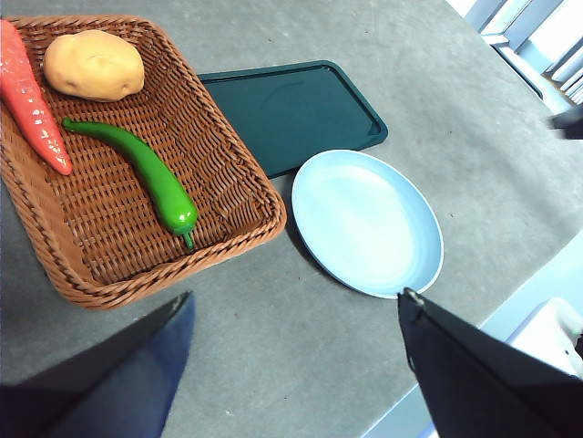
Compute the distance along the gripper's forward axis from the finger tips to the potato. Reply in plain English.
About 30.6 cm.
Compute the x-y correction (tool frame, no approach) needed to point the gripper at the carrot. Reply in plain English.
22.9 cm left and 4.2 cm up should do it.
Project the fingertip-to-green pepper vector onto the approach axis: how long is it? Reply in plain English.
26.3 cm or so.
Homework: given the wrist camera view, must the robot's hand move up or down to point directly at the potato? Reply in plain English.
The gripper should go up.
Is the pale blue plate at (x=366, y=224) located on the left relative to the gripper in this image? Reply YES or NO.
NO
Compared with the jaws, is the potato on the left or the right? Reply in plain English.
Left, as far as I can tell.
How far apart sideways are the gripper tips and the green pepper, and in what direction? Reply in plain English.
About 14.9 cm left.
